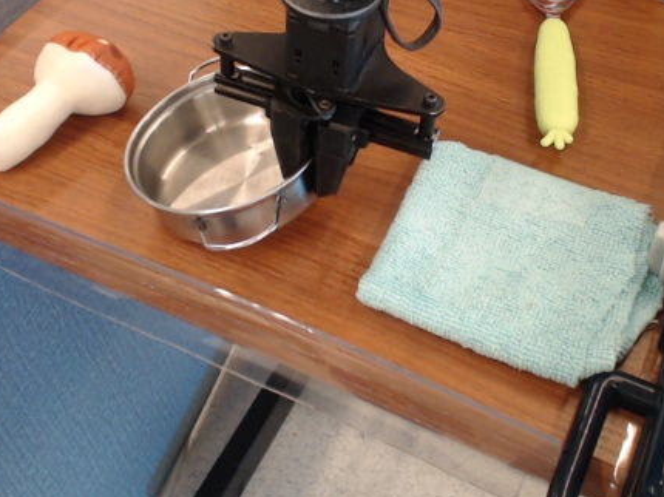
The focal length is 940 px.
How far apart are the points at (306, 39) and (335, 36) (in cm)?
1.3
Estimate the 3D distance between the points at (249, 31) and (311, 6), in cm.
6.4
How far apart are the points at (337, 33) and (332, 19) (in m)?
0.014
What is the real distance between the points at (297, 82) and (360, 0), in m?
0.050
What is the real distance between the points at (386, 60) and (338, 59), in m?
0.035
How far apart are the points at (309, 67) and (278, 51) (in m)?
0.025
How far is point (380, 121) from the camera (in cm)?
39.7
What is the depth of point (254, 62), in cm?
38.9
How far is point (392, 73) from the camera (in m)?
0.391
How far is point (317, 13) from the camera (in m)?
0.344
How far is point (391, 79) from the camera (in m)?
0.389
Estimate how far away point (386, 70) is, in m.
0.392
